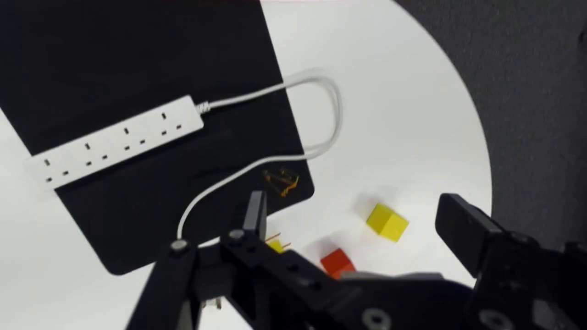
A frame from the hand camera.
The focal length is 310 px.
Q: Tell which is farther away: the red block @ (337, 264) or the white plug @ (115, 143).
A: the red block
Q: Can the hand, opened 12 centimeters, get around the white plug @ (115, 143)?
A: yes
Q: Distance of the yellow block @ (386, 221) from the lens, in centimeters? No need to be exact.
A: 58 centimeters
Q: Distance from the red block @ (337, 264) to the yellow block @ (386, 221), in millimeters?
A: 123 millimeters
